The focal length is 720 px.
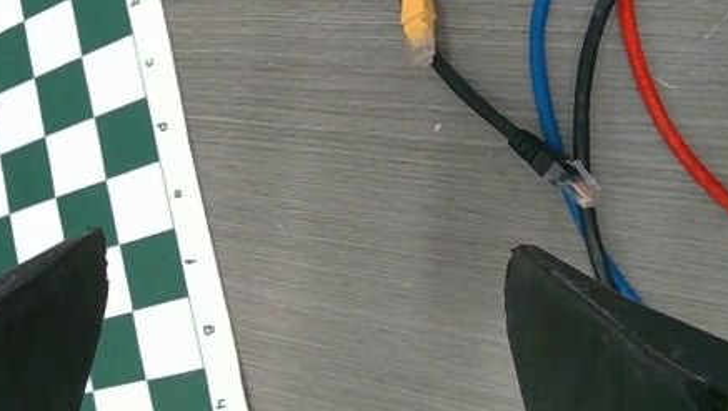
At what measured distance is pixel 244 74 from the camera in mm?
365

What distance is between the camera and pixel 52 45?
0.41m

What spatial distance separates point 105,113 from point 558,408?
337 millimetres

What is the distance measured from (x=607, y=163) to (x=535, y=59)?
0.05 m

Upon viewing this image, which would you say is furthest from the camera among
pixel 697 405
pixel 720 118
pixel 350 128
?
pixel 350 128

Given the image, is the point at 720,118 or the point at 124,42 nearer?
the point at 720,118

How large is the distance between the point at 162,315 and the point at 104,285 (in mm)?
241

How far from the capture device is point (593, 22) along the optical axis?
29.5 cm

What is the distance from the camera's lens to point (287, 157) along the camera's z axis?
0.36 m

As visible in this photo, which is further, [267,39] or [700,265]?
[267,39]

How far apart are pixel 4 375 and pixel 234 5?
0.30 m

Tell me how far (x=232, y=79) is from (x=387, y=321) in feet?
0.48

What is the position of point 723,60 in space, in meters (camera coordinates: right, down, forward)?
(0.143, -0.058, 0.294)

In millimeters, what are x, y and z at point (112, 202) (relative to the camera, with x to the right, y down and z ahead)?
(-140, -2, 391)

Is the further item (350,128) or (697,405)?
(350,128)

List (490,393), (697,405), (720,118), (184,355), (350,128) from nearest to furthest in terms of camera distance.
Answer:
(697,405) < (720,118) < (490,393) < (350,128) < (184,355)

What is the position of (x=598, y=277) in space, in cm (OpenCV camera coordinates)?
(9.3, 2.8, 29.6)

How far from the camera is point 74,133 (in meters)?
0.40

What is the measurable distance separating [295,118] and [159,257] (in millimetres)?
106

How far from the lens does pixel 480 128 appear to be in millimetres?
325

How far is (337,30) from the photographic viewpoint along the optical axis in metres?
0.35

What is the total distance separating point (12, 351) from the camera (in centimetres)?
10.3

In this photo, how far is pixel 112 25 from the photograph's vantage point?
394 mm
